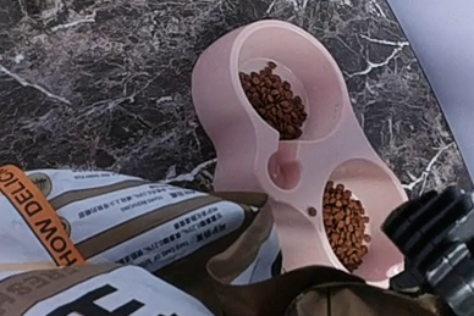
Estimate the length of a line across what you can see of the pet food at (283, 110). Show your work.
Real size ≈ 7.8 cm
Endpoints: (253, 72), (301, 132)
Size in the image = √((301 - 253)² + (132 - 72)²) = 77 px
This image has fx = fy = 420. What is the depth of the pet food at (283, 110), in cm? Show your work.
Depth = focal length · real size / size in the image = 420 · 7.8 / 77 = 42.5 cm
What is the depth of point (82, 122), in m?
0.306
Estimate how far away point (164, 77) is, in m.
0.359
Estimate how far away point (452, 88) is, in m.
0.675
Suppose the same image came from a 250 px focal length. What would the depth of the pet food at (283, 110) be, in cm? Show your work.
Depth = focal length · real size / size in the image = 250 · 7.8 / 77 = 25.3 cm
